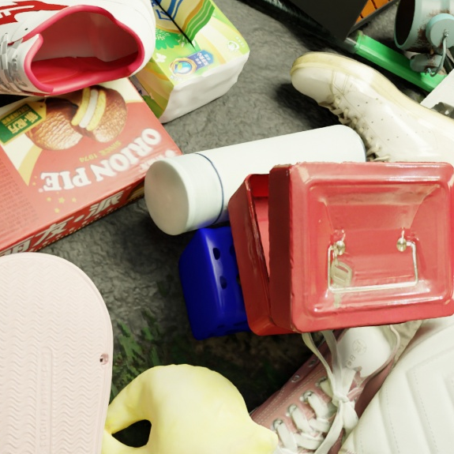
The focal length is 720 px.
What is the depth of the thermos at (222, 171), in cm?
67.6
